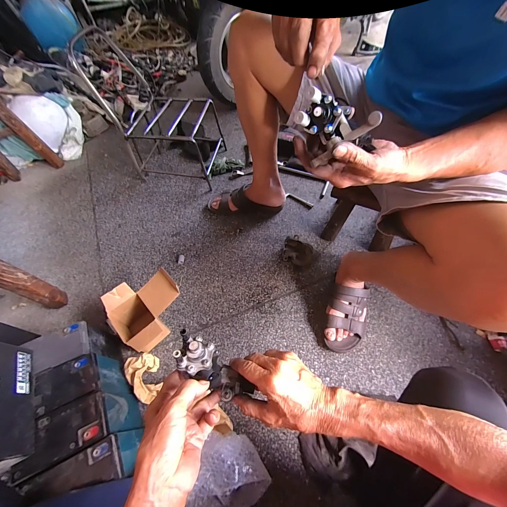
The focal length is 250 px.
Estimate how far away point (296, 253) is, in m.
0.716
